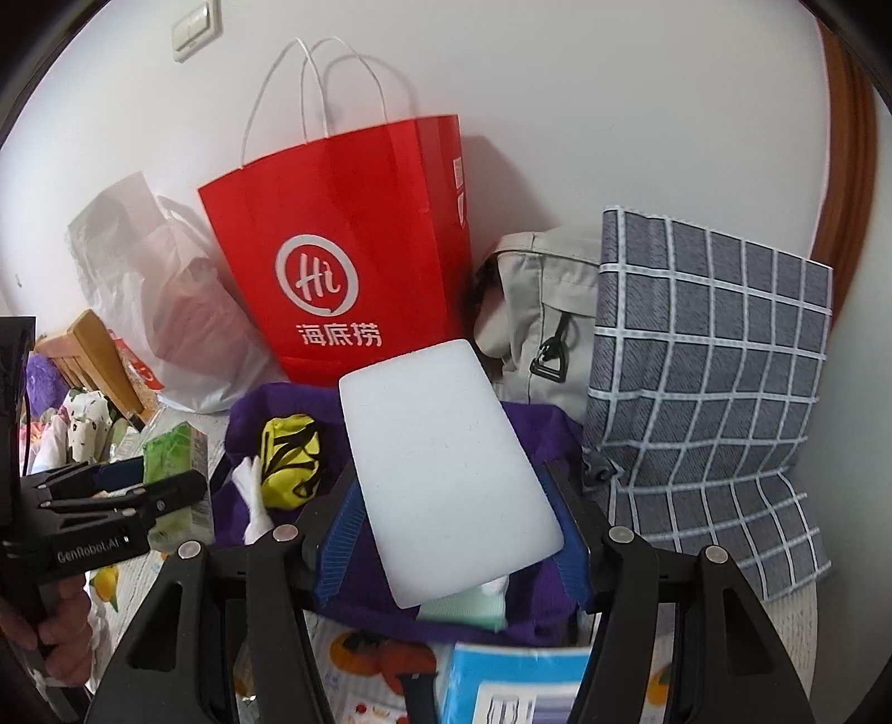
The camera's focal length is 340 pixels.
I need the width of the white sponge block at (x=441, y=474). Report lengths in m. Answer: ~0.051 m
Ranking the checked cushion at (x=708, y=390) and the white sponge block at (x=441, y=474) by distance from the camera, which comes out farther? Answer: the checked cushion
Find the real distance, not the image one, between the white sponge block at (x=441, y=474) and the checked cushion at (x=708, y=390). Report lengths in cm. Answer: ~22.5 cm
